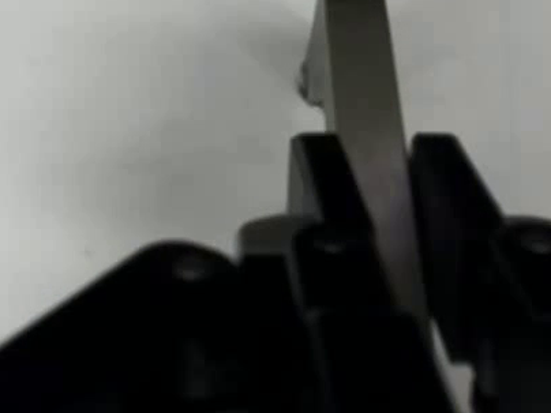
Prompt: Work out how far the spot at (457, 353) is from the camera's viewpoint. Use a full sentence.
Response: Seen from the camera, the spot at (457, 353) lies at a depth of 15 cm.

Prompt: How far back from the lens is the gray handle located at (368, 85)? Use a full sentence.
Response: From where the picture was taken, the gray handle located at (368, 85) is about 18 cm away.

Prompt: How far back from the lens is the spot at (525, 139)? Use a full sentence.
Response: In camera coordinates, the spot at (525, 139) has a depth of 21 cm.

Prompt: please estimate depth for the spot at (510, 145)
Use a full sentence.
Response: Relative to the camera, the spot at (510, 145) sits at a depth of 21 cm.

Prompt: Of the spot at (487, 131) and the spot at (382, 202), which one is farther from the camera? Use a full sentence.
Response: When the spot at (382, 202) and the spot at (487, 131) are compared by camera distance, the farther is the spot at (487, 131).

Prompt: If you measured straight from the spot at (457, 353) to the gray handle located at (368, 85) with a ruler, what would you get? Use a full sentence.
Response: A string stretched from the spot at (457, 353) to the gray handle located at (368, 85) would measure 6 cm.

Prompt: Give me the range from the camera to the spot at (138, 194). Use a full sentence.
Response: From the look of it, the spot at (138, 194) is 20 cm from the camera.

